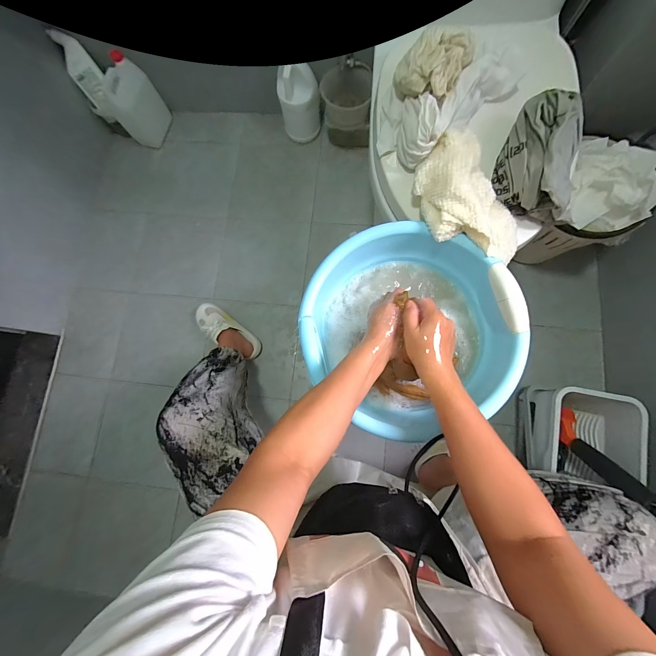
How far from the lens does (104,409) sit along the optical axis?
929 millimetres

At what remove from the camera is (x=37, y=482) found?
89.4 centimetres

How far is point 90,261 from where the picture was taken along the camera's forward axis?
100.4cm

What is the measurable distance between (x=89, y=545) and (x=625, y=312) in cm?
166.7

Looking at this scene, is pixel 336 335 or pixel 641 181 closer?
pixel 336 335

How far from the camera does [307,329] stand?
0.464 metres

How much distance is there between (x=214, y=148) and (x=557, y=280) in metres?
1.234

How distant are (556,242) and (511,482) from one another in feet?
2.184

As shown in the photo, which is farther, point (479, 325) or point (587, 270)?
point (587, 270)

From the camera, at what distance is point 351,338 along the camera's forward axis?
52.0 centimetres

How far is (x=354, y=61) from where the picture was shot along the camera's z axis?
32.87 inches

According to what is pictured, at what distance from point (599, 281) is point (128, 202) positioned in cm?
160.1

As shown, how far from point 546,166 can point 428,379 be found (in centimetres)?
35.1

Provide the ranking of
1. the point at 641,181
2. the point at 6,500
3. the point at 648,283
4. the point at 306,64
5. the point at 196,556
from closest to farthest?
the point at 196,556 < the point at 641,181 < the point at 648,283 < the point at 306,64 < the point at 6,500

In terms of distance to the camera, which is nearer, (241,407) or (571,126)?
(571,126)

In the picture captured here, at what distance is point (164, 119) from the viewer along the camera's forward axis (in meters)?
1.049

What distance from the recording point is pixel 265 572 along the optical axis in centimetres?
20.8

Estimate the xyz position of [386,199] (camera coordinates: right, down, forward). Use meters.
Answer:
(0.112, -0.247, 0.549)

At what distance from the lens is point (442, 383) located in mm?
374

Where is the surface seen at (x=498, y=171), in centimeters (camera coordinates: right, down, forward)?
(28.3, -26.0, 47.5)

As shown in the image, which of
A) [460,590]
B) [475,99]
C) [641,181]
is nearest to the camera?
[460,590]

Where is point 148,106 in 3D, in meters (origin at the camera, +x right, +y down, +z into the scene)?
(-0.626, -0.772, 0.993)

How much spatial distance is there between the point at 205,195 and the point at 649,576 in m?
1.331
